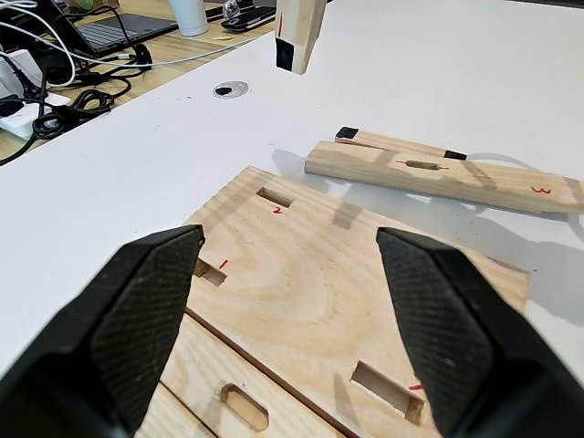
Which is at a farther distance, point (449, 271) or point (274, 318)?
point (274, 318)

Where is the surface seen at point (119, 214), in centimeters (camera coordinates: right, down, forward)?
(-17.3, -1.3, 27.9)

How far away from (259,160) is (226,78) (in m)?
0.245

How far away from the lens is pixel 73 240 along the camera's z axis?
262 millimetres

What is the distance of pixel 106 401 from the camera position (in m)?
0.055

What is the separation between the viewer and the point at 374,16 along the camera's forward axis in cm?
62.5

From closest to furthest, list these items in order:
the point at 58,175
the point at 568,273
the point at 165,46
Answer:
the point at 568,273 < the point at 58,175 < the point at 165,46

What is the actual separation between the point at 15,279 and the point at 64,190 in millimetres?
115

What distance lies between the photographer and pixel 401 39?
52.2 cm

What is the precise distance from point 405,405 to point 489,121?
0.342m

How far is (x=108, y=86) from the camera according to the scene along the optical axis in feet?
1.685

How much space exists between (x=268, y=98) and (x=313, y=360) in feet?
1.250

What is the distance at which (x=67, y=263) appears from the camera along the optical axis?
244mm

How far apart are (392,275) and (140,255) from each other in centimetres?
7.3

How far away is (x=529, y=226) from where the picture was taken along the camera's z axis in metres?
0.231

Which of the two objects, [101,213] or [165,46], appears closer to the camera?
[101,213]

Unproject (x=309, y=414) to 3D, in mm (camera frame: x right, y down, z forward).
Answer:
(9, 90, 134)

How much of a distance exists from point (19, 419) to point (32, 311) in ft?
0.792

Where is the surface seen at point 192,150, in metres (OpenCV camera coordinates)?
(-0.123, -0.096, 0.344)

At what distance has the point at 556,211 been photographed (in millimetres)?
229

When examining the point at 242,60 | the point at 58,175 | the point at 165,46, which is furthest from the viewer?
the point at 165,46

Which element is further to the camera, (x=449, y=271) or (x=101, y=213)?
(x=101, y=213)

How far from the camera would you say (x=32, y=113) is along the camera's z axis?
404 mm
